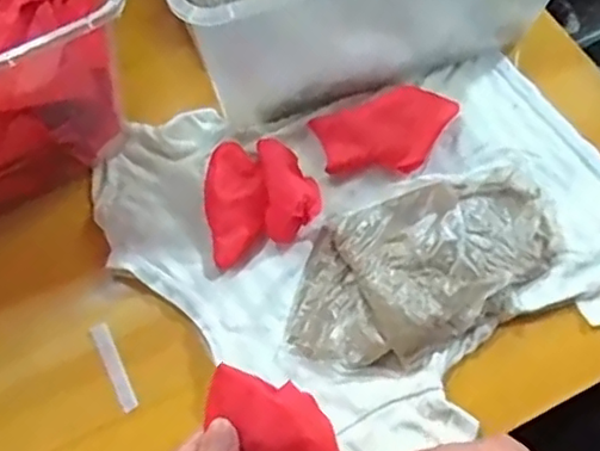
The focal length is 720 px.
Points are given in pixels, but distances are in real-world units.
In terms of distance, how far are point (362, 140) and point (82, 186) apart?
0.645 ft

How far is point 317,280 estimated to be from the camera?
46.6 cm

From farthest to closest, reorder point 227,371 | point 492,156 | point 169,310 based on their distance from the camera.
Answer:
1. point 492,156
2. point 169,310
3. point 227,371

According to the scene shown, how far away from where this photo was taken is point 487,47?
21.90 inches

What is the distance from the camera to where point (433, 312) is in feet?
1.447

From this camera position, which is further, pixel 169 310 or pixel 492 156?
pixel 492 156

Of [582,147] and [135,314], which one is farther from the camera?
[582,147]

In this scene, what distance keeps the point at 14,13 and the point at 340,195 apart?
24.5 cm

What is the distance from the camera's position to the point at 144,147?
512mm

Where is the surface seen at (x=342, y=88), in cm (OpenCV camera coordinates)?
(3.1, -9.9, 52.3)

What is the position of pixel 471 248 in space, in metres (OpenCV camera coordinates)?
(0.109, 0.015, 0.458)

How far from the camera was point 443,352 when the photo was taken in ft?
1.456

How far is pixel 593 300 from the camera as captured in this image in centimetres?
46.5

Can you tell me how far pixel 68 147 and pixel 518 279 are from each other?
0.317 m

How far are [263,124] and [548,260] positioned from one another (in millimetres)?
219

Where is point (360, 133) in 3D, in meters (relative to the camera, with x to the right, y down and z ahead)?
(0.042, -0.064, 0.497)

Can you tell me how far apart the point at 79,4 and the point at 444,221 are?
271 millimetres

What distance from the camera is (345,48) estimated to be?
1.674 ft

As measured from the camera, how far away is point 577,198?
1.639 ft

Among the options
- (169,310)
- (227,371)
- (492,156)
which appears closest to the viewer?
(227,371)

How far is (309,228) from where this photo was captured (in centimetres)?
47.5

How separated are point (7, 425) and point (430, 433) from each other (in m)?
0.256
